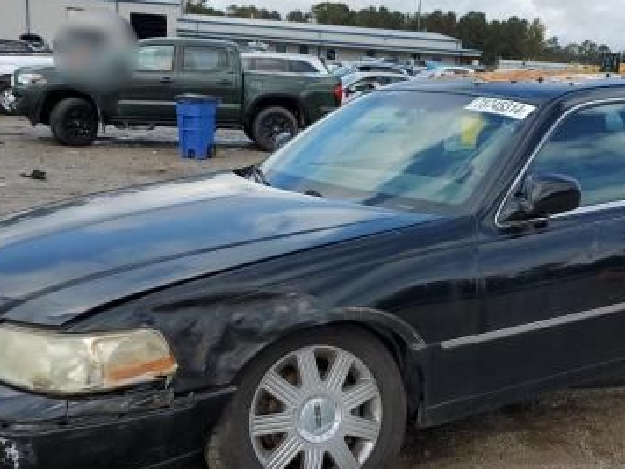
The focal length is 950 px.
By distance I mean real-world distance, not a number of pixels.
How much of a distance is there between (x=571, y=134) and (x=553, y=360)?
99 centimetres

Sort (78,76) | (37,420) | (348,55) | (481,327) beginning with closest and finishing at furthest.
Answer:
1. (37,420)
2. (481,327)
3. (78,76)
4. (348,55)

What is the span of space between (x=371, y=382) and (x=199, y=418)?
668 millimetres

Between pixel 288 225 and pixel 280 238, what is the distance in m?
0.14

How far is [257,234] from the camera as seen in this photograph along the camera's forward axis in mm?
3457

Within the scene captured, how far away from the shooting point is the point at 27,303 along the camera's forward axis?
10.1 feet

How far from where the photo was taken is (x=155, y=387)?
2.99 m

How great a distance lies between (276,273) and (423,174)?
105 cm

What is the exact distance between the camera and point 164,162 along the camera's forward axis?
14876 mm

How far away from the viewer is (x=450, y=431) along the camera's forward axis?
4235 millimetres

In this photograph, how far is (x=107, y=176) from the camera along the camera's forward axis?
12876 millimetres

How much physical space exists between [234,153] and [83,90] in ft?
8.57

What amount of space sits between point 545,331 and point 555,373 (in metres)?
0.22

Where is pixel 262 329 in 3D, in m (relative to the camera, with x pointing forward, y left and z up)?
(3.11, 0.16, -0.31)

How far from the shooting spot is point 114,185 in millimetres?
11926

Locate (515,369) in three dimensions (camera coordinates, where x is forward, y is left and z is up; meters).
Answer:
(3.73, -0.81, -0.54)

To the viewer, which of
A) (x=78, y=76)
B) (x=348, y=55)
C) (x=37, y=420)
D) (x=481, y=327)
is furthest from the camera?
(x=348, y=55)

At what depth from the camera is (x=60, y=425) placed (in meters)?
2.88

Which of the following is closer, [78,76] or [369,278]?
[369,278]

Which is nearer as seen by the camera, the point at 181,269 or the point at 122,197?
the point at 181,269

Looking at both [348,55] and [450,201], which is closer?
[450,201]

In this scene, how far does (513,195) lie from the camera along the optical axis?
375 cm

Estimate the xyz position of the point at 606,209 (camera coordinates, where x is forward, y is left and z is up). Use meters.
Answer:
(4.03, -1.26, 0.11)
